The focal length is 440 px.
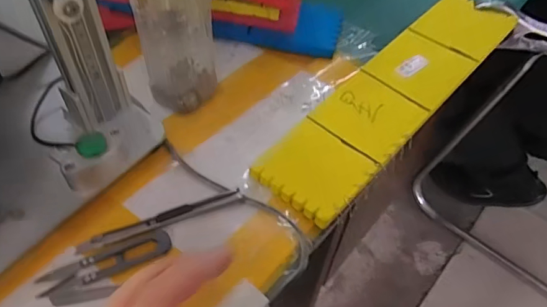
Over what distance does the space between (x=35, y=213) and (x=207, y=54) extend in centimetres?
20.0

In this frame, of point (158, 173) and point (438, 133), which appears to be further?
point (438, 133)

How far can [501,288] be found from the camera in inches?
42.60

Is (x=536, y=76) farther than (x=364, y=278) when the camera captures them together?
No

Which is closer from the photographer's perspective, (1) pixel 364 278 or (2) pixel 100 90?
(2) pixel 100 90

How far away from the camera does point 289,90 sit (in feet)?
1.480

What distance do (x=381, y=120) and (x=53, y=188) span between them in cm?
28.7

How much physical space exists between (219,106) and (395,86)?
0.168m

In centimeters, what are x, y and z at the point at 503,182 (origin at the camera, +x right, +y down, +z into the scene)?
(52.9, 6.8, 108.8)

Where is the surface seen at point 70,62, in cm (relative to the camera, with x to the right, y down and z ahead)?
(-15.7, -7.0, 33.0)

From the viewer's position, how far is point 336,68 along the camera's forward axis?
47.1cm

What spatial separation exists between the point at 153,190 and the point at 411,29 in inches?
12.97

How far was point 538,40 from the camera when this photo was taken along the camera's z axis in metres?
0.549

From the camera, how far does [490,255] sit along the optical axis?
114.7 centimetres

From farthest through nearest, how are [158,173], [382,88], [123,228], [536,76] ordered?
[536,76] → [382,88] → [158,173] → [123,228]

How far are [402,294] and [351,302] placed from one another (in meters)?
0.120

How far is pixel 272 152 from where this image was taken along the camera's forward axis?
38.1 centimetres

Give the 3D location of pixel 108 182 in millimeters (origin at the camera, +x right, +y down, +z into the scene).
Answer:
(-136, 23, 352)

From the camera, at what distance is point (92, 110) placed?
0.369m

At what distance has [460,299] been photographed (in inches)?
41.12

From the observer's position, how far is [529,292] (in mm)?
1088

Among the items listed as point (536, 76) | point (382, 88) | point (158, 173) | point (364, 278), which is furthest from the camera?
point (364, 278)

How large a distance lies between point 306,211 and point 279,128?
99 millimetres
